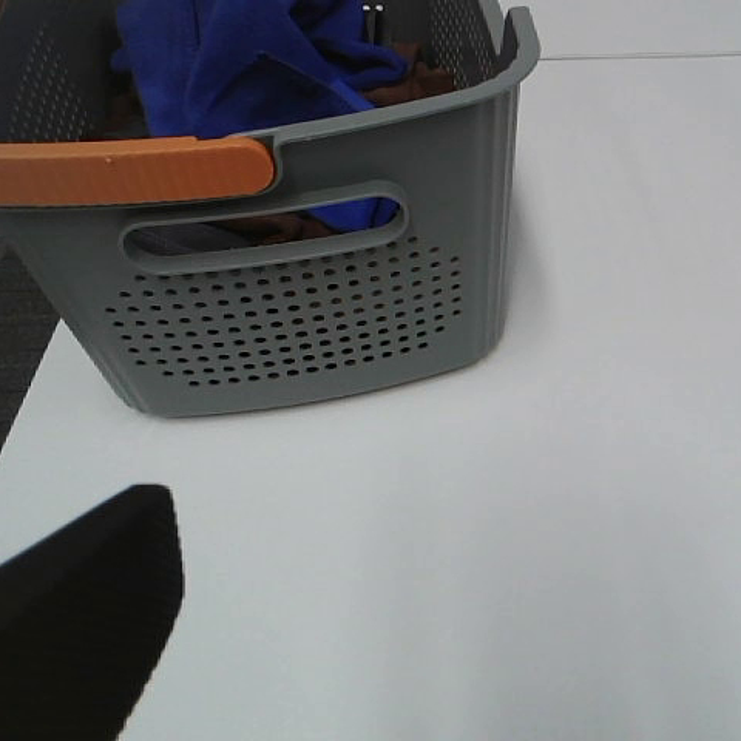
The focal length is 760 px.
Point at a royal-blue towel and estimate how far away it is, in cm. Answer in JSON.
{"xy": [258, 64], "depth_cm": 45.8}
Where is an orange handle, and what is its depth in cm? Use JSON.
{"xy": [135, 169], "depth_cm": 28.9}
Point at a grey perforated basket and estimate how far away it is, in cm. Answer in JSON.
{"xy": [304, 309], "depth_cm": 37.5}
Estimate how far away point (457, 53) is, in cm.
54.0
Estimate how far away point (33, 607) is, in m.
0.083
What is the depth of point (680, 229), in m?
0.546
